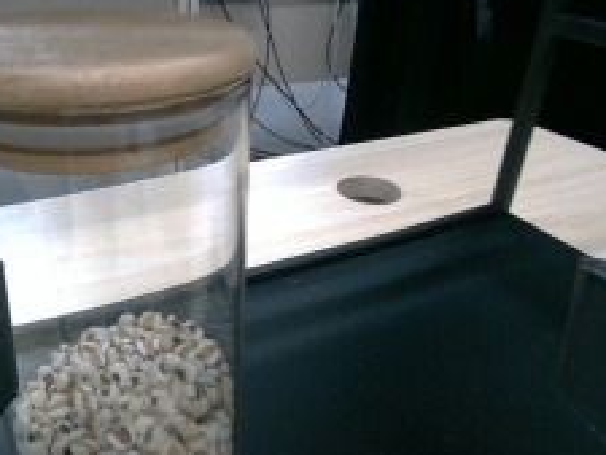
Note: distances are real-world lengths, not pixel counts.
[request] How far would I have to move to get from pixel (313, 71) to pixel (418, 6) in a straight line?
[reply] roughly 62.4 centimeters
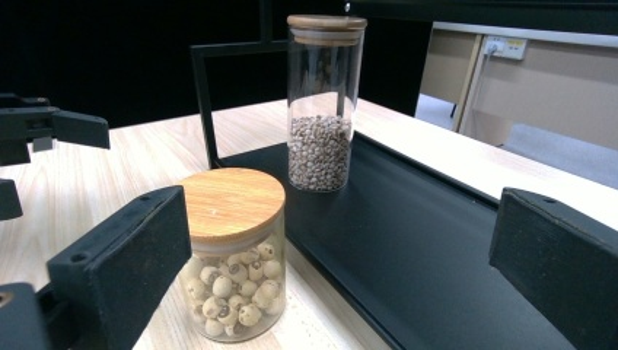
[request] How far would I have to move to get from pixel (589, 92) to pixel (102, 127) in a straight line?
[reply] roughly 173.5 centimeters
